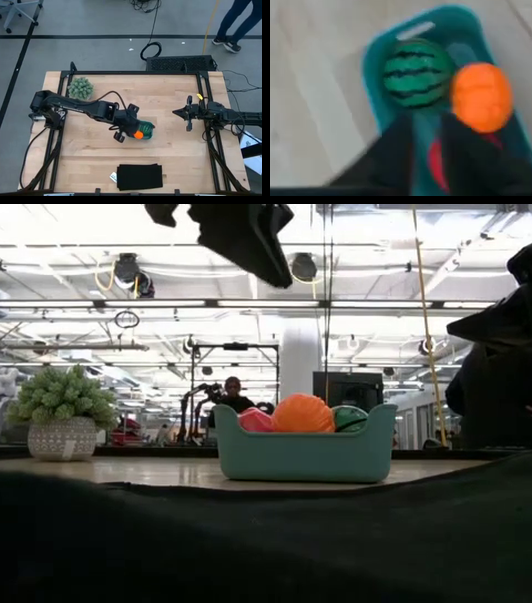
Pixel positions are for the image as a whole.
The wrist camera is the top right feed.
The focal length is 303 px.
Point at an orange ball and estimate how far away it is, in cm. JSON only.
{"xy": [481, 96], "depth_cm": 20.7}
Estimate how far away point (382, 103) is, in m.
0.247
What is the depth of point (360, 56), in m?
0.319
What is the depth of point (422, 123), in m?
0.277
